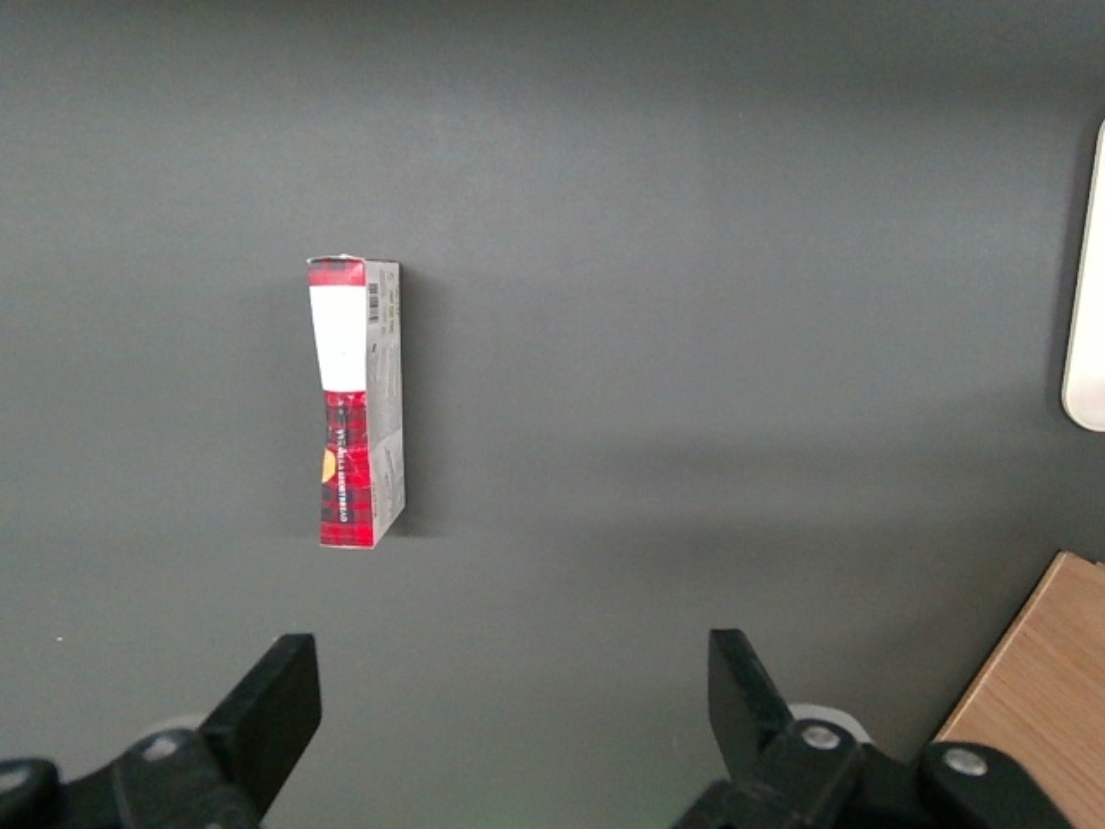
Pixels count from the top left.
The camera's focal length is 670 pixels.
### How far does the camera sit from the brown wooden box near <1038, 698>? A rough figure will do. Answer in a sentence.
The brown wooden box near <1038, 698> has a depth from the camera of 56 cm.

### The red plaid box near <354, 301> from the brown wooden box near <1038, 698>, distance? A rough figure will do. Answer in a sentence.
The 3D distance between the red plaid box near <354, 301> and the brown wooden box near <1038, 698> comes to 63 cm.

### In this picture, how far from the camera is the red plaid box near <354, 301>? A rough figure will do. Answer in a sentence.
Relative to the camera, the red plaid box near <354, 301> sits at a depth of 45 cm.

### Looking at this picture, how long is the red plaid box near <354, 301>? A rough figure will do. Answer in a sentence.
The longest visible dimension of the red plaid box near <354, 301> is 20 cm.

